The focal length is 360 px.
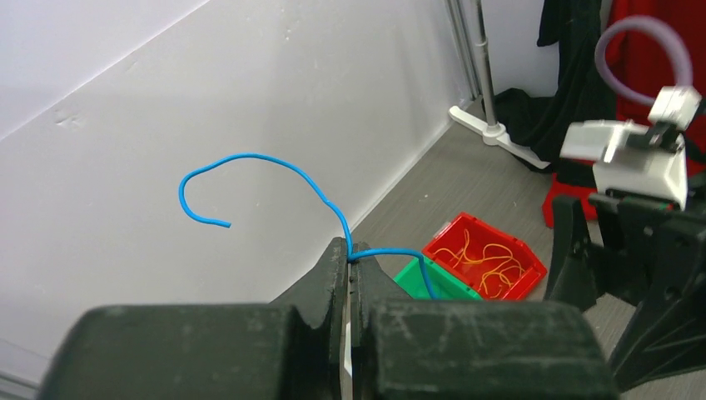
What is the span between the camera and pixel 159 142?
0.615m

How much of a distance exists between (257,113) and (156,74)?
0.611ft

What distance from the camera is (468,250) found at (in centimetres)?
71.7

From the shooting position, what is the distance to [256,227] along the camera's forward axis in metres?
0.780

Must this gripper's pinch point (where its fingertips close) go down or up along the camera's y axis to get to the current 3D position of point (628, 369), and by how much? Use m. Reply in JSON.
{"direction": "down", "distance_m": 0.092}

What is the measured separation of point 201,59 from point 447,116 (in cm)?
69.5

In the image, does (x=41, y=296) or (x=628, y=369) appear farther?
(x=41, y=296)

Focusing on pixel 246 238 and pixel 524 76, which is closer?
pixel 246 238

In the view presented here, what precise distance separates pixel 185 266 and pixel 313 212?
301 mm

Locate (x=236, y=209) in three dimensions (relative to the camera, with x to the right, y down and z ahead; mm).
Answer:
(-238, 15, 739)

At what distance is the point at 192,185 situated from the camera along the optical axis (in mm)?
671

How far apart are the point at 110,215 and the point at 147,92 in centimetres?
21.6

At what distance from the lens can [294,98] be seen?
74.5 cm

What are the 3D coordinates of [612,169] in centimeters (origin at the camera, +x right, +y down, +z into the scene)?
(18.2, -2.3, 25.0)

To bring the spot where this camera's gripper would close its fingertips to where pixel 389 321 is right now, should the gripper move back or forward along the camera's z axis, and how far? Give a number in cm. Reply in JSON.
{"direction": "back", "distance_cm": 11.5}

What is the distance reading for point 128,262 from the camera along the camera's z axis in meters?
0.641

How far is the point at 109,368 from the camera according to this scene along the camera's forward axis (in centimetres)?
3.1

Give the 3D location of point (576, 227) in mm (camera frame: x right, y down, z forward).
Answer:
(179, 21, 286)

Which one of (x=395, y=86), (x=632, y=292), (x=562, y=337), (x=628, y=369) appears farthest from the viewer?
(x=395, y=86)

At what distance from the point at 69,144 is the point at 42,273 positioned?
0.700 feet

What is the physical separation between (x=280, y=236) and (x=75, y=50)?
49.0cm

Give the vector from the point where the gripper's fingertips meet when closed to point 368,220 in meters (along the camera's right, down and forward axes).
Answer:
(0.042, 0.029, 0.775)

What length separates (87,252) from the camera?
23.52 inches

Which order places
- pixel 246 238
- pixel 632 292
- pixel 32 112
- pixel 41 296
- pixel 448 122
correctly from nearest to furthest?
pixel 632 292
pixel 32 112
pixel 41 296
pixel 246 238
pixel 448 122

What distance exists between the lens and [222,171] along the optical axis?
0.698 meters

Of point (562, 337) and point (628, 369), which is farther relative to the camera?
point (628, 369)

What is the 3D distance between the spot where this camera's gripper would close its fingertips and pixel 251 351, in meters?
0.118
